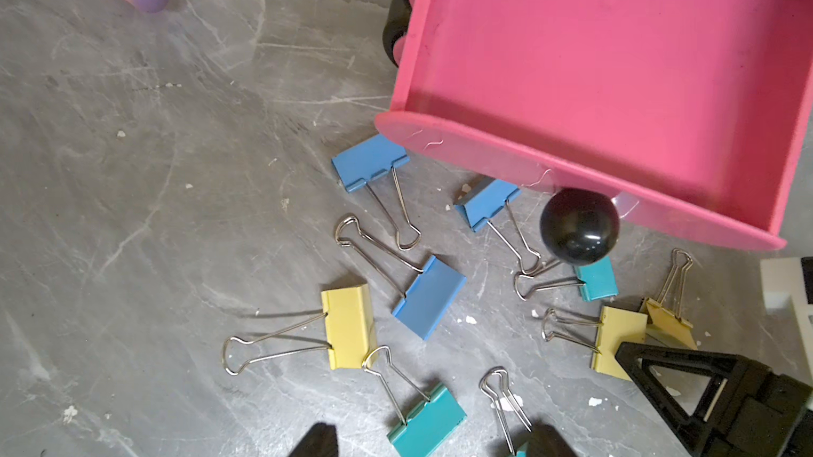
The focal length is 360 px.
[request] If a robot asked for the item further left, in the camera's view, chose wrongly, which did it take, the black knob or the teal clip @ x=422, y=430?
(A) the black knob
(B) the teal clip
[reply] (A)
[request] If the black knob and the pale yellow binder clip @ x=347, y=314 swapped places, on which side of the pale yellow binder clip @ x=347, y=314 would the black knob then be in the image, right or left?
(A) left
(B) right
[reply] (A)
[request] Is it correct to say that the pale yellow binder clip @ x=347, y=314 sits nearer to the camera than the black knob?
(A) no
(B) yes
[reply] (A)
